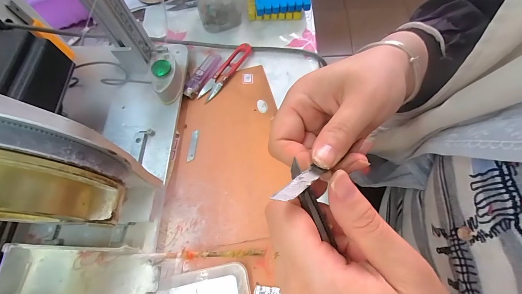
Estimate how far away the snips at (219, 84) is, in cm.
34.8
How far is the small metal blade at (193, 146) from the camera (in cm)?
31.4
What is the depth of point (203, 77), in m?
0.339
